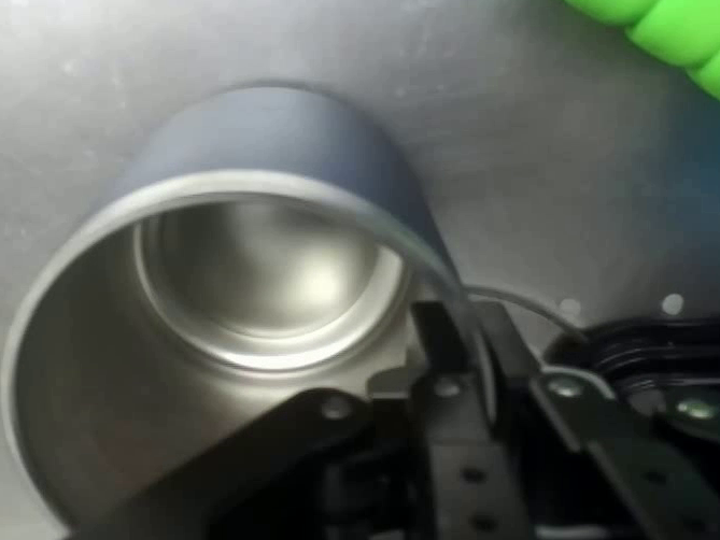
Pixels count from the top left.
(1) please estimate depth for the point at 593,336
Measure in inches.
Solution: Approximately 9.5 in.
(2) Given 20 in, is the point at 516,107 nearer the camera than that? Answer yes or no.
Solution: yes
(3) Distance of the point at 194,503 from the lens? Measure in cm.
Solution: The depth is 9.7 cm.
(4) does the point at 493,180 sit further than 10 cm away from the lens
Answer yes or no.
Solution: yes
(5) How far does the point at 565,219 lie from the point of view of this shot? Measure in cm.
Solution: That's 22.8 cm.
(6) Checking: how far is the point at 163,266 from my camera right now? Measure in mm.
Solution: 218 mm or so.
